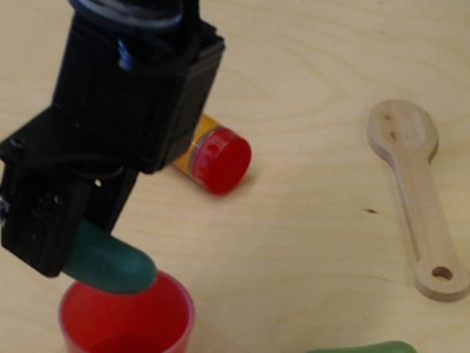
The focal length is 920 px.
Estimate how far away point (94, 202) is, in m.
0.38
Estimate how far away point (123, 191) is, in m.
0.37
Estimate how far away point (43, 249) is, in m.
0.36
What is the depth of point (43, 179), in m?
0.33
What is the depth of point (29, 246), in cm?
36.1
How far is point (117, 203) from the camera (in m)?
0.38
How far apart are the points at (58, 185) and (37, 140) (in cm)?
2.0
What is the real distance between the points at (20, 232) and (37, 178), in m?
0.04
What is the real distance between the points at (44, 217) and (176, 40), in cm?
8.1
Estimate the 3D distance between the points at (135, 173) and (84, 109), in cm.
5.1
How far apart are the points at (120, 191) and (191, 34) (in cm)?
8.4
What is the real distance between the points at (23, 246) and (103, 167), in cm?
4.6
